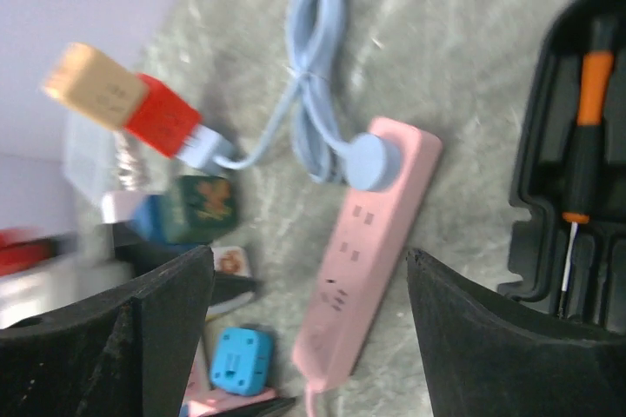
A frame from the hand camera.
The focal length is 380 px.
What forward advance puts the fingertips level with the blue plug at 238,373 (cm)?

2.3 centimeters in the pointing direction.

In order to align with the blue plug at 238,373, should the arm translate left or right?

I'd say left.

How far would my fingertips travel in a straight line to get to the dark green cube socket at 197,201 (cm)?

The dark green cube socket at 197,201 is 25.0 centimeters away.

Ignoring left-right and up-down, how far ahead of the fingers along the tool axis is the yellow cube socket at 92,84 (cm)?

21.0 centimeters in the pointing direction.

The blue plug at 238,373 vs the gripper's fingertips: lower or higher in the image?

In the image, the blue plug at 238,373 appears lower than the gripper's fingertips.

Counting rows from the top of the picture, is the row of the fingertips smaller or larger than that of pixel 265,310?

The row number is smaller for the fingertips.

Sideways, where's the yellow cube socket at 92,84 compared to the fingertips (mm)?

197 millimeters left or so.

